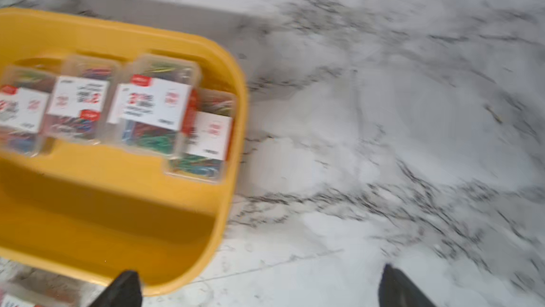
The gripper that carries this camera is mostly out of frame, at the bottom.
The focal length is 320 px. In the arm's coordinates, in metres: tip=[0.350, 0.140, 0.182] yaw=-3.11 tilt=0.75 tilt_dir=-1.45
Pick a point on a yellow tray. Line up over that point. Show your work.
Yellow tray: pixel (85, 212)
Where the gripper would land: (280, 239)
Error right in the picture ~ -0.168 m
Error up in the picture ~ 0.019 m
Picture right, in the arm's axes = (cos(yaw), sin(yaw)) = (cos(-3.11), sin(-3.11)) = (-1.000, -0.032)
Picture up, in the arm's axes = (-sin(yaw), cos(yaw)) = (0.032, -1.000)
Move = error right * picture right + error up * picture up = -0.168 * (-1.000, -0.032) + 0.019 * (0.032, -1.000) = (0.169, -0.014) m
Goal = tip + move = (0.350, 0.140) + (0.169, -0.014) = (0.519, 0.126) m
Distance to move = sqrt(0.169**2 + (-0.014)**2) = 0.170 m
Lined up to begin with (within 0.02 m)? 0.170 >= 0.02, so no
